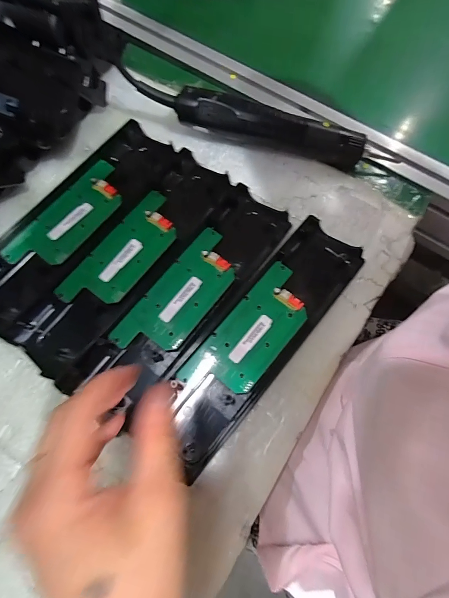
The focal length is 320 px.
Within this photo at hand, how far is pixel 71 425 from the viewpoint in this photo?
0.505 ft

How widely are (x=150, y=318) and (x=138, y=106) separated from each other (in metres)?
0.260

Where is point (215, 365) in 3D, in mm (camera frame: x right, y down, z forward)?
(-8, 56, 265)

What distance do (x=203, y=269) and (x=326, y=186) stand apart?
0.161m

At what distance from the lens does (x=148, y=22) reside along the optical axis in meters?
0.423

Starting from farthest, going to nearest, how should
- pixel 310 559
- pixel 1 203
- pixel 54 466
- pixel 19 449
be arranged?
pixel 1 203 → pixel 310 559 → pixel 19 449 → pixel 54 466

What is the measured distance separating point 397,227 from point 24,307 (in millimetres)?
366

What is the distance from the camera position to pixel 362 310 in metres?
0.293

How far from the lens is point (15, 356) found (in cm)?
27.7

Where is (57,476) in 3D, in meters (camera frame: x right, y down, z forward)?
(-0.072, 0.076, 0.134)

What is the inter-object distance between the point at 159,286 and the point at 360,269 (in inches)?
7.46

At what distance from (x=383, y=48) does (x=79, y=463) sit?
98.1cm

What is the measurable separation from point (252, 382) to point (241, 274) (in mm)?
99

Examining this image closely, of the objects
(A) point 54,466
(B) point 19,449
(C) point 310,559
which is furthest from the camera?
(C) point 310,559

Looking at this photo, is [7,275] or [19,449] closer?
[19,449]

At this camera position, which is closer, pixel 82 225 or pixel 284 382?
pixel 284 382

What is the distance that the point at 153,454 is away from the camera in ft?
0.500

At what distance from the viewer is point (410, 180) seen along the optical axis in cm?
34.9

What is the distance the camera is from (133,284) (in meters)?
0.289

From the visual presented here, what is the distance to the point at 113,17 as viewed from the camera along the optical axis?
0.421 meters

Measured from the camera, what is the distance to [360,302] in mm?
295

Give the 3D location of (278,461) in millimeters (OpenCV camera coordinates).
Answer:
(44, 132, 256)

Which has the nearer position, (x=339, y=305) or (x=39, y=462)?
(x=39, y=462)
